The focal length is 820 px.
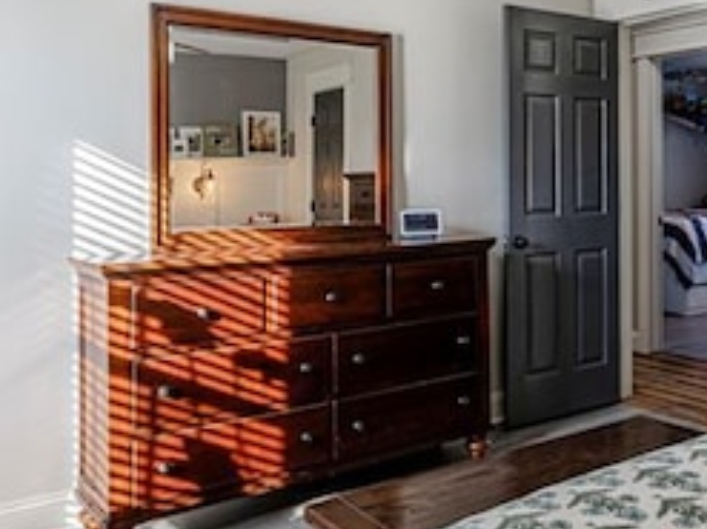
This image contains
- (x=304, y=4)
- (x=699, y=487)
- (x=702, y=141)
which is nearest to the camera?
(x=699, y=487)

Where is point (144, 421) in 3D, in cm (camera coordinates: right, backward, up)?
(-64, -297, -50)

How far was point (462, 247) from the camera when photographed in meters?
3.53

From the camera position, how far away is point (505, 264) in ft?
13.5

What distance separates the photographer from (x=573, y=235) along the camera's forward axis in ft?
13.9

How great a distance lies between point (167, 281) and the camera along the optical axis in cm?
297

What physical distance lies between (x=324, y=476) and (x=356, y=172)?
132 centimetres

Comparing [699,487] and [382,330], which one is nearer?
[699,487]

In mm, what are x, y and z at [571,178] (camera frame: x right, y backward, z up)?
(1160, -4223, 458)

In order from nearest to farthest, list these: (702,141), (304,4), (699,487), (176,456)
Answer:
(699,487)
(176,456)
(304,4)
(702,141)

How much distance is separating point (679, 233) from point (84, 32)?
487 cm

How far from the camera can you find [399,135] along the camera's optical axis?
3.92m

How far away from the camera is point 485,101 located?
13.5 ft

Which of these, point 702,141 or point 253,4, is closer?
point 253,4

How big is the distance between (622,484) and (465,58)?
307 centimetres

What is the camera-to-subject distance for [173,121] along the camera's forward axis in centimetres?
341

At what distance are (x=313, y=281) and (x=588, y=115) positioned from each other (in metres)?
1.93

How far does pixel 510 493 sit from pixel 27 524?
197cm

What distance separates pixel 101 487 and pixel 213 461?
0.34 metres

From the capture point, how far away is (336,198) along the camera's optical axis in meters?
3.74

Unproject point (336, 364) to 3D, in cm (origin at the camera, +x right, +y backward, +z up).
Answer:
(-4, -327, -37)

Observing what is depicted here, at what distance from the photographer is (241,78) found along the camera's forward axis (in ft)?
11.6

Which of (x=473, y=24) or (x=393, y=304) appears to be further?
(x=473, y=24)
